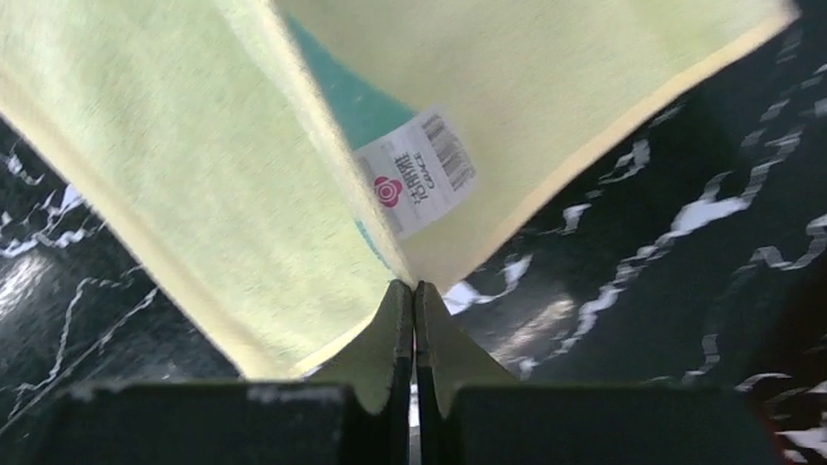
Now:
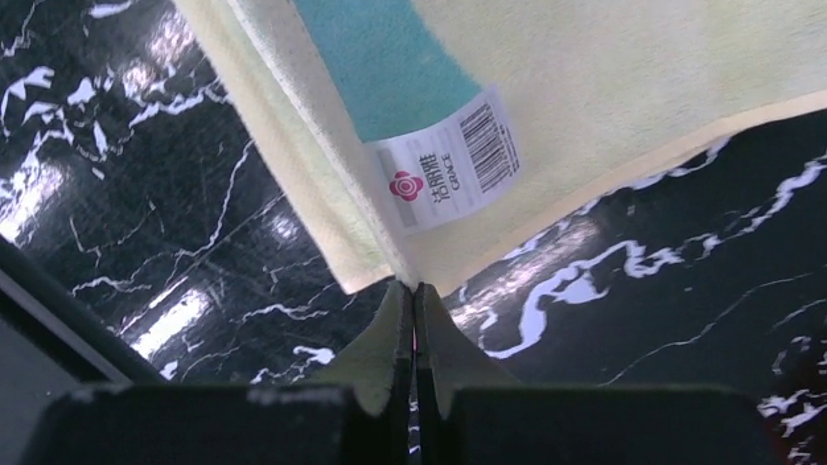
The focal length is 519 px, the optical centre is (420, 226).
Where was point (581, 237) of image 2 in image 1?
hidden
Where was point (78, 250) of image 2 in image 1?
out of view
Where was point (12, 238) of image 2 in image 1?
out of view
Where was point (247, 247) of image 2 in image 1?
[87, 379]
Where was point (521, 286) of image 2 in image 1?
hidden
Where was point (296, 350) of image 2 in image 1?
out of view
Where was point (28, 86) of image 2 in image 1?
out of view
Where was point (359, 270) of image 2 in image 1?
hidden
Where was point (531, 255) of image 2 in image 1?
hidden
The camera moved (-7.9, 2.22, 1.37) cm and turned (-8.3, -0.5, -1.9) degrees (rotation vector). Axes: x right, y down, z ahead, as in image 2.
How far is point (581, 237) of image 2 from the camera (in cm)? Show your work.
In image 1: hidden, so can't triangulate
Depth by eye ≈ 22.9 cm
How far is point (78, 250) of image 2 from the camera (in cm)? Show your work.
In image 1: out of view, so can't triangulate
Depth by eye ≈ 24.9 cm
